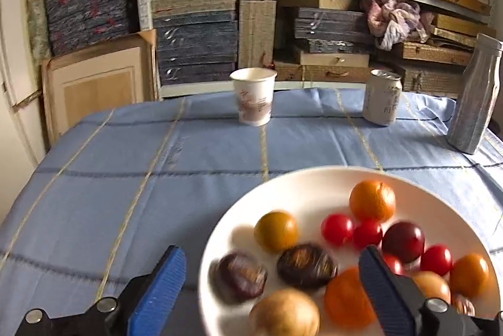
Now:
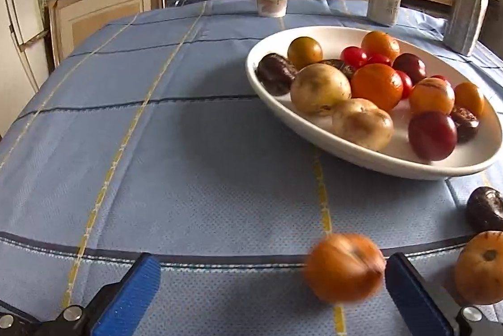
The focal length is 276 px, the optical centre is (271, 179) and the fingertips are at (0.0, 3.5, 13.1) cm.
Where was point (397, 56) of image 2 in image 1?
[390, 223]
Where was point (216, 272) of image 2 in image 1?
out of view
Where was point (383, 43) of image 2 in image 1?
[375, 199]
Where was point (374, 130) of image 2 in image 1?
out of view
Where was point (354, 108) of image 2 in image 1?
out of view
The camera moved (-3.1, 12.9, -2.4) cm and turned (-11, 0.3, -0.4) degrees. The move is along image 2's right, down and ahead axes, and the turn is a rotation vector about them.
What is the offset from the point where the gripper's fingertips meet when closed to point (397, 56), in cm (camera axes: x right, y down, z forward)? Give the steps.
Match in image 1: (390, 223)
Lens distortion: too large to triangulate
Depth ≈ 27.1 cm
Right of the camera ≈ 14.6 cm
Down from the camera ≈ -14.2 cm
Offset = (right, down, depth) − fingertips = (14.6, -14.2, 27.1) − (0.0, 3.5, 13.1) = (14.6, -17.7, 14.0) cm
Between the fingers? no
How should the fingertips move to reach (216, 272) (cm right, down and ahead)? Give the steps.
Match in image 1: out of view, so can't triangulate
Depth ≈ 14.2 cm
Right of the camera ≈ -3.0 cm
Down from the camera ≈ 5.1 cm
Offset = (right, down, depth) − fingertips = (-3.0, 5.1, 14.2) − (0.0, 3.5, 13.1) = (-3.0, 1.6, 1.1) cm
Between the fingers? no
